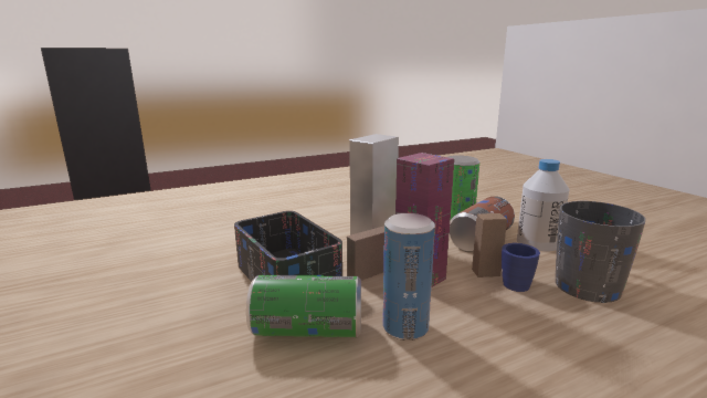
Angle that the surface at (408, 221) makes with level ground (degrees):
0
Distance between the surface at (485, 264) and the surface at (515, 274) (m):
0.050
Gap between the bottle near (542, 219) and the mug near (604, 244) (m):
0.026
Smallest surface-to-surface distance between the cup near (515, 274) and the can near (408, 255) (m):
0.140
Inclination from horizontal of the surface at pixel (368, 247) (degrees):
90
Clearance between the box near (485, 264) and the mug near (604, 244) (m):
0.065
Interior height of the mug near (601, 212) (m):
0.105
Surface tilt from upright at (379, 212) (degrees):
0
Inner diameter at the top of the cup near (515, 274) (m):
0.038
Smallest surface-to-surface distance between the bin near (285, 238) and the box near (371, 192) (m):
0.079
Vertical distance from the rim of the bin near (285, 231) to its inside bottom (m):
0.063
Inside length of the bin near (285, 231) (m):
0.149
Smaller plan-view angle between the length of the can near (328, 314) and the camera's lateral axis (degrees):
2
